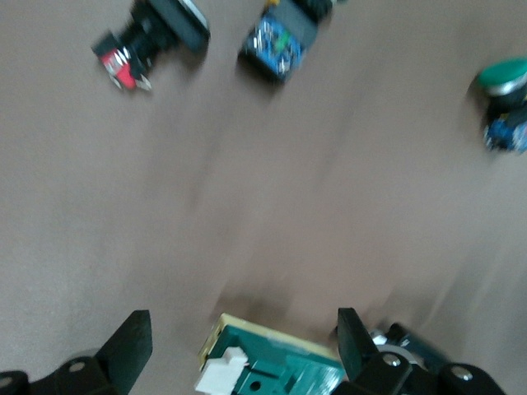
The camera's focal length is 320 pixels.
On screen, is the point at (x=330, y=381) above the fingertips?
no
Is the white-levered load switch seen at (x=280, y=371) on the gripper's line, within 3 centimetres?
no
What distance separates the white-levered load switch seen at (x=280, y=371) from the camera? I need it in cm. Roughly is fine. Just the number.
23
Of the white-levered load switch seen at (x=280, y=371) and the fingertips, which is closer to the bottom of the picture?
the white-levered load switch seen at (x=280, y=371)
